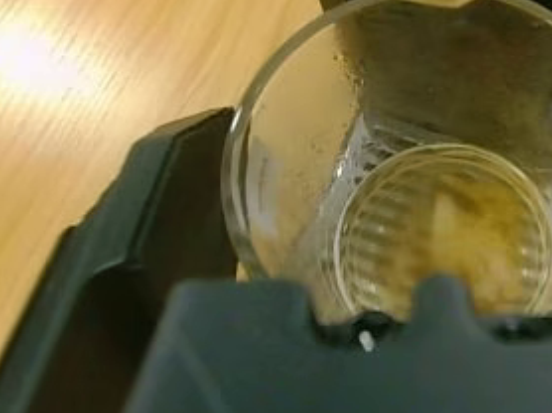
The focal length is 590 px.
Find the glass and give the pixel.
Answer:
(435, 165)

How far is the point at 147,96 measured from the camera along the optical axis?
0.258 m

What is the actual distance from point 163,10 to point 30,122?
0.070 m

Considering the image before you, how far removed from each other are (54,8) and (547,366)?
0.288 metres

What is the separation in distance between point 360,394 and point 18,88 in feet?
0.857

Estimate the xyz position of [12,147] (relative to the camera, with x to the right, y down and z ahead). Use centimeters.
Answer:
(-10.1, -2.4, 26.6)

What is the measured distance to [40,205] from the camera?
9.92 inches

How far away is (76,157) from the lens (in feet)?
0.839

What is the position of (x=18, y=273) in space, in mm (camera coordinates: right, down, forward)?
(-89, 23, 244)

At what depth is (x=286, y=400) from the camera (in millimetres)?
51

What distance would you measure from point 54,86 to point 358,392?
251 millimetres

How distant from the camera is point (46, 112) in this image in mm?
268

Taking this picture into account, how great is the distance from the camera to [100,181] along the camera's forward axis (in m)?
0.248

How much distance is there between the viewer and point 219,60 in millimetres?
255

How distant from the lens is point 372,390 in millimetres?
50
